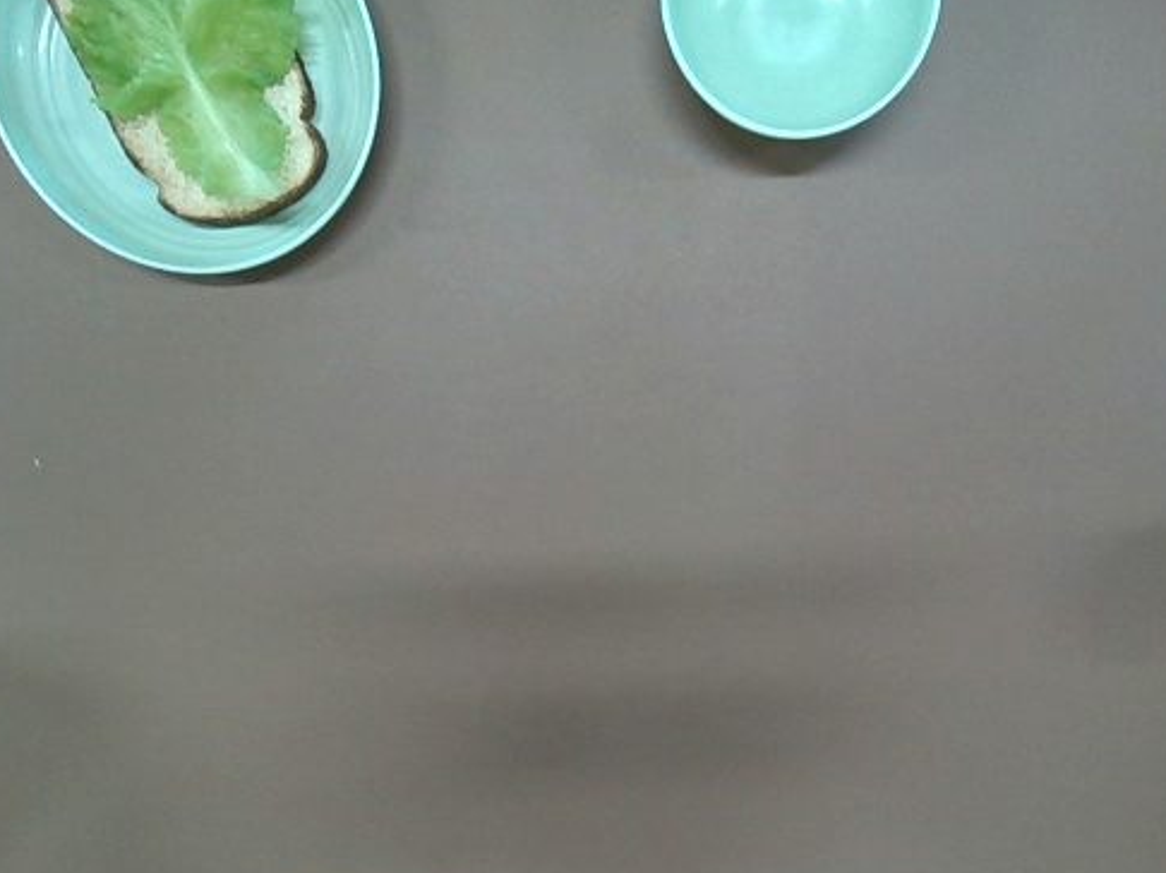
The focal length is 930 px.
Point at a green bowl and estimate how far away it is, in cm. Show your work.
Pixel: (797, 58)
Endpoints: (675, 57), (922, 57)
Size in the image = 922 - 675 = 247 px
Real size ≈ 12.2 cm
Distance from the camera = focal length × real size / size in the image = 930 × 12.2 / 247 = 45.9 cm
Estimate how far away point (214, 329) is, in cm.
51.6
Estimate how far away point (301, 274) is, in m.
0.51
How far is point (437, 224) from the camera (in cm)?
50.8
